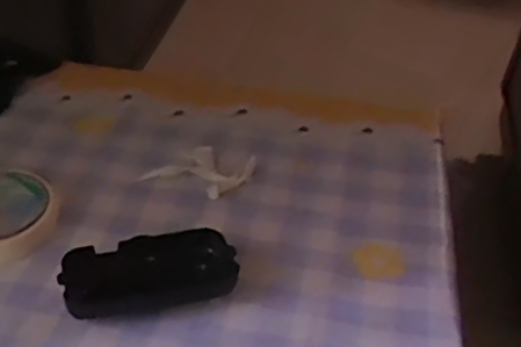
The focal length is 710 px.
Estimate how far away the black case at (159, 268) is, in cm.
47.5
